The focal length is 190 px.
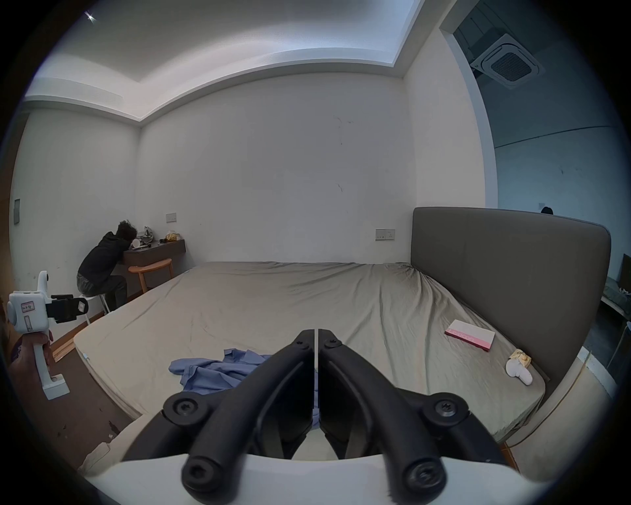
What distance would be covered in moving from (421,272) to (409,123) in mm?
1336

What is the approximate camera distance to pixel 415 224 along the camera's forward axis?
1.389 metres

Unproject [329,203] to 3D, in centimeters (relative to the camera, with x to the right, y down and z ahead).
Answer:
(11.1, -41.1, 151.7)

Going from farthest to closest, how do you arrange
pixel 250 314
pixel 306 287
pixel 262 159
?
pixel 262 159 → pixel 306 287 → pixel 250 314

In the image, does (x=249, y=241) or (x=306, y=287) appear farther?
(x=249, y=241)

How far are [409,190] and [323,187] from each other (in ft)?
2.459

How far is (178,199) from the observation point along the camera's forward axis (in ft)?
5.172

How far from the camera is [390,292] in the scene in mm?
1006

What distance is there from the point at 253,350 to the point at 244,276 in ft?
2.638

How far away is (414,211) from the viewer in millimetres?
1403

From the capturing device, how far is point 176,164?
4.900 feet

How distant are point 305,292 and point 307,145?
119.1 centimetres

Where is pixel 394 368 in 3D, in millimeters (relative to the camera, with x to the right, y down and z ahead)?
(243, 357, 474)

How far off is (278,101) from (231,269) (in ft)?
5.191

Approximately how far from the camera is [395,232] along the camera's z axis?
1.529 metres

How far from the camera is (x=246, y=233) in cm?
161.4

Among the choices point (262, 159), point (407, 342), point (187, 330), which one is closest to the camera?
point (407, 342)

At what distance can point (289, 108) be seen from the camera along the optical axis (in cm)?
134.3

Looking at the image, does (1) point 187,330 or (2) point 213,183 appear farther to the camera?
(2) point 213,183

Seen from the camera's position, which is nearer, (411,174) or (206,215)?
(411,174)

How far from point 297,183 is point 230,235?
2.555 feet

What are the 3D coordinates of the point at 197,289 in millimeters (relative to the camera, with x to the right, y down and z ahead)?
(-774, 241, 1052)

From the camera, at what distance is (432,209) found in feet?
3.618
